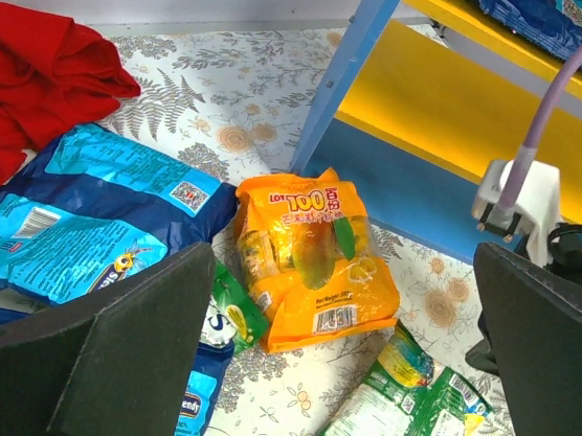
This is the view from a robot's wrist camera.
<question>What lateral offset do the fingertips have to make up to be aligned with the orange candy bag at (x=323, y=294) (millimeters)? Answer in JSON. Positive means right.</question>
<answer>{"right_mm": -24}</answer>
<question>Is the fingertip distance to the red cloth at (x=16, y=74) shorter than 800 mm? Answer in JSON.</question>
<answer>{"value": true}</answer>
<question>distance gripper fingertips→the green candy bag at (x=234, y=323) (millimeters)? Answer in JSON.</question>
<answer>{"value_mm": 293}</answer>
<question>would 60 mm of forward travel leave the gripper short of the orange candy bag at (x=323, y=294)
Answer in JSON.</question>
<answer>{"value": true}</answer>
